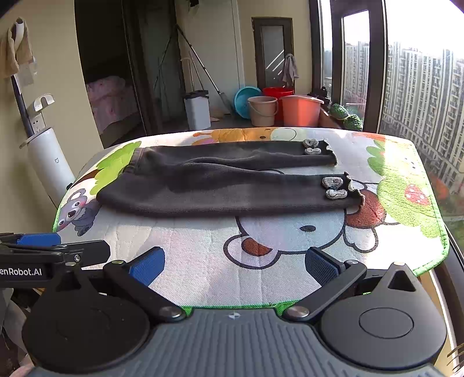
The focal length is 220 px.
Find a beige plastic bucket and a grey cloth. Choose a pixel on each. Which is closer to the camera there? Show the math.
Beige plastic bucket: at (263, 106), depth ≈ 182.1 cm
Grey cloth: at (208, 179), depth ≈ 35.2 cm
Compare the depths: 35.2 < 182.1
Closer to the camera: grey cloth
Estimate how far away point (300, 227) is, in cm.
27.6
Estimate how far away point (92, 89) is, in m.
1.35
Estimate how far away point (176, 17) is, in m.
1.66
